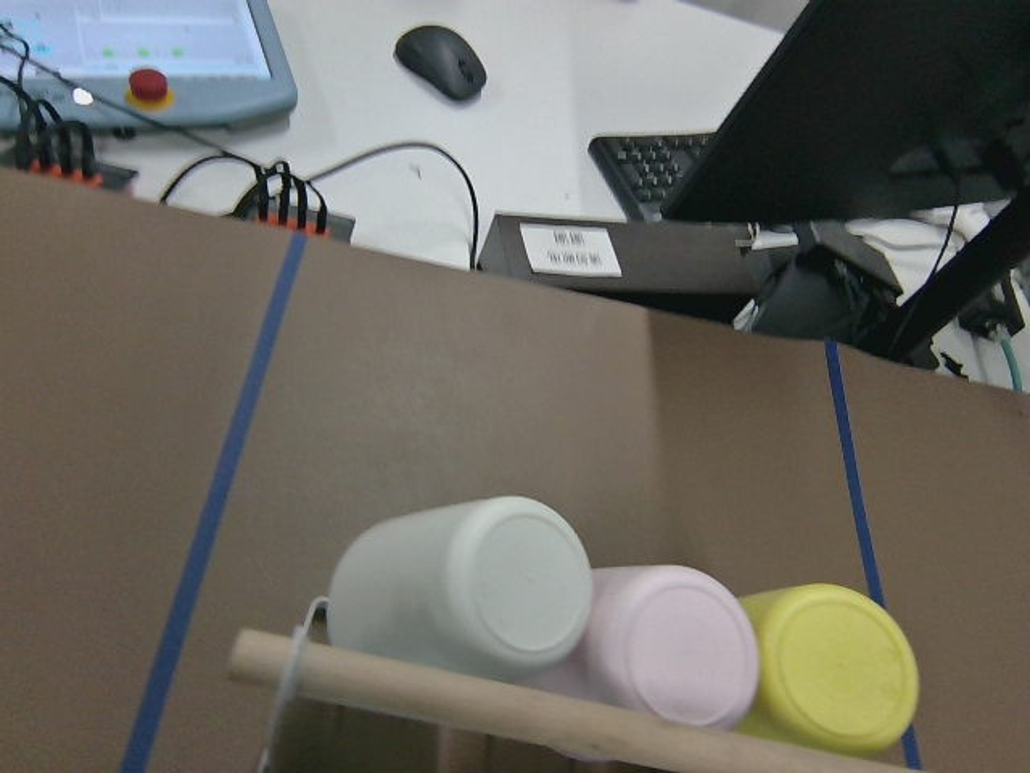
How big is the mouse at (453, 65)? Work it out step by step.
Actual size: about 9.4 cm
Edge pixels: (406, 32), (481, 85)
Apparent size = sqrt((481 - 406)^2 + (85 - 32)^2) = 92 px
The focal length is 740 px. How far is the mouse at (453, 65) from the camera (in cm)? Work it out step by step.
Depth = focal length * actual size / apparent size = 740 * 9.4 / 92 = 75.6 cm
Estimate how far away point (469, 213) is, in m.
0.693
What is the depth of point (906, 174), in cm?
59.4
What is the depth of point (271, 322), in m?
0.452
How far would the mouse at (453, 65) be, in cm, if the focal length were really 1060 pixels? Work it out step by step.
Depth = focal length * actual size / apparent size = 1060 * 9.4 / 92 = 108.3 cm
